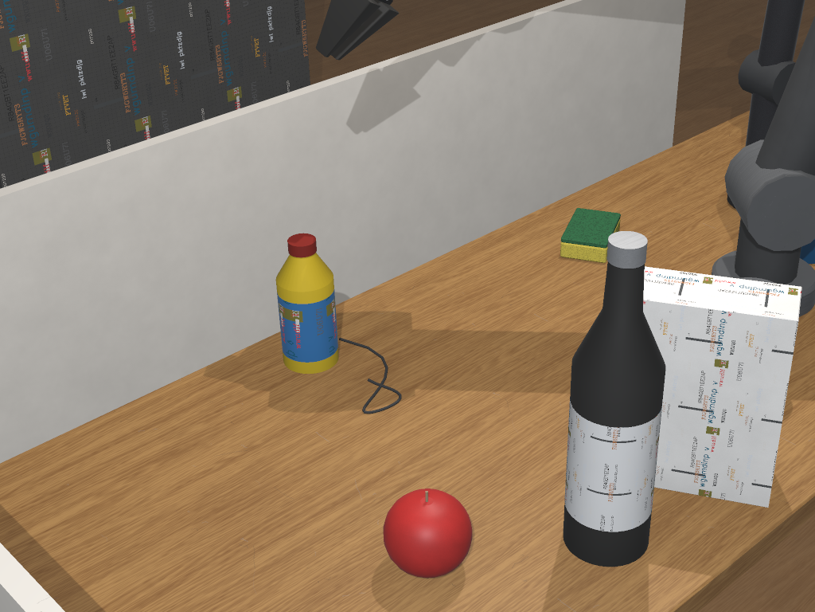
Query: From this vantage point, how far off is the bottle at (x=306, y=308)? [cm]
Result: The camera is 129 centimeters from the bottle at (x=306, y=308).
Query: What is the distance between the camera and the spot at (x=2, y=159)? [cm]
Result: About 277 centimeters from the camera.
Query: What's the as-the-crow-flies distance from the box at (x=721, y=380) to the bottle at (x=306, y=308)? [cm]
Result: Around 44 centimeters.
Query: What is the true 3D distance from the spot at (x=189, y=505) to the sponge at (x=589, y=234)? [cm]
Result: I get 64 centimeters.
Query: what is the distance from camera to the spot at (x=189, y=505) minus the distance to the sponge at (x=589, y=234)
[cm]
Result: Something like -39 centimeters.
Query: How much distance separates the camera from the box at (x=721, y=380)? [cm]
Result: Its depth is about 107 centimeters.
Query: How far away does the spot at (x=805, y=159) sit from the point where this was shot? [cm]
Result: Looks like 132 centimeters.
